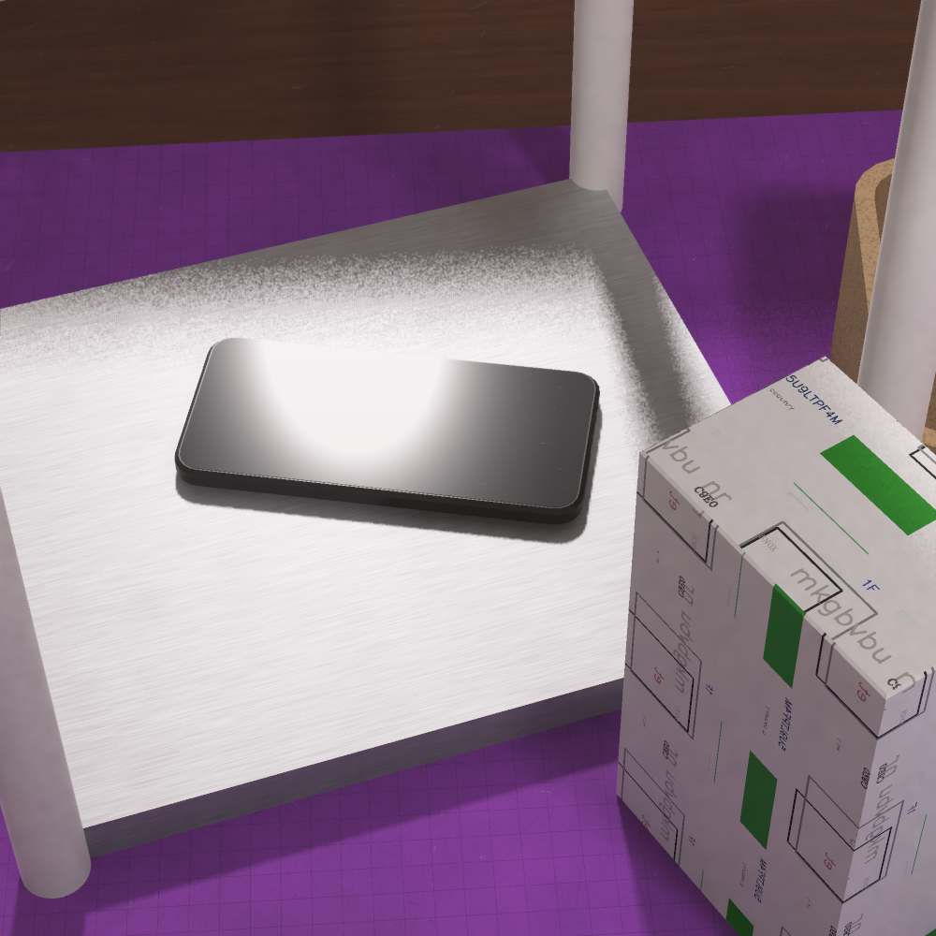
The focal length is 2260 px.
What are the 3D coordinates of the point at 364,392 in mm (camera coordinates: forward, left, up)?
(795, 36, 26)

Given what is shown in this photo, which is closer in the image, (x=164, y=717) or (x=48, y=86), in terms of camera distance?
(x=164, y=717)

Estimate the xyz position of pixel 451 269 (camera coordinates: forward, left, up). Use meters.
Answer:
(0.850, 0.006, 0.075)

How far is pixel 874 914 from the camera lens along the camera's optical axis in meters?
0.625

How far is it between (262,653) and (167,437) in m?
0.104

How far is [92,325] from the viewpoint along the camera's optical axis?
0.832m

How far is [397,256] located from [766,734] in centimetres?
31.3

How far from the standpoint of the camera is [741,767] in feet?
2.044

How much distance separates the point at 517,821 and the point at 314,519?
0.427ft

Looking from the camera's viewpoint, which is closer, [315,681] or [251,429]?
[315,681]

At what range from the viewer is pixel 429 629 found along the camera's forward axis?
73.4 cm

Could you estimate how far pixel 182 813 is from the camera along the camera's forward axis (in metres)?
0.695

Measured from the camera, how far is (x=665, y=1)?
1118 mm

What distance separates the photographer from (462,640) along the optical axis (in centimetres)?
73.1

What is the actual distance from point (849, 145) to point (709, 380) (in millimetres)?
166

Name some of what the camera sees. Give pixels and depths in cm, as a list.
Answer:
- phone (391, 430): 78.3 cm

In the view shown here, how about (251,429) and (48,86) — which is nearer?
(251,429)

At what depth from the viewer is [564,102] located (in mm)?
1160
